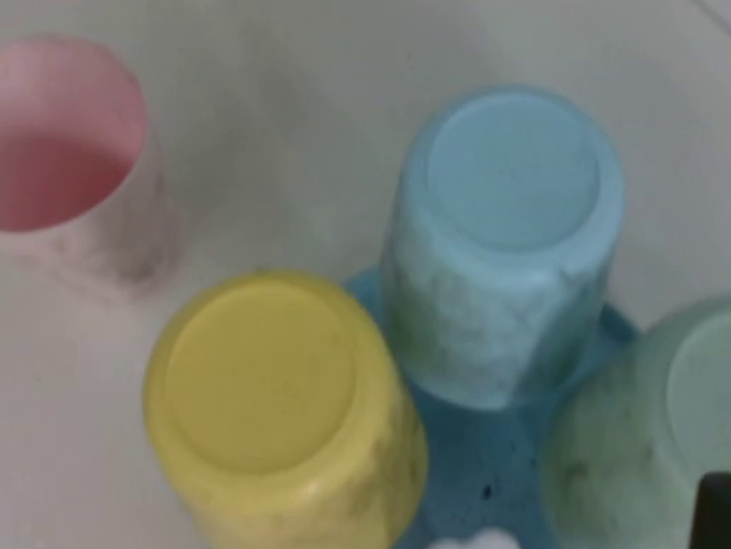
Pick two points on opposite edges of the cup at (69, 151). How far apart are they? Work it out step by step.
True size ≈ 8.9 cm
Edges: (69, 38), (69, 285)
Apparent size = 285 − 38 = 247 px
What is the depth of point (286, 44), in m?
0.418
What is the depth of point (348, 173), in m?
0.392
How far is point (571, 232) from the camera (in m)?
0.213
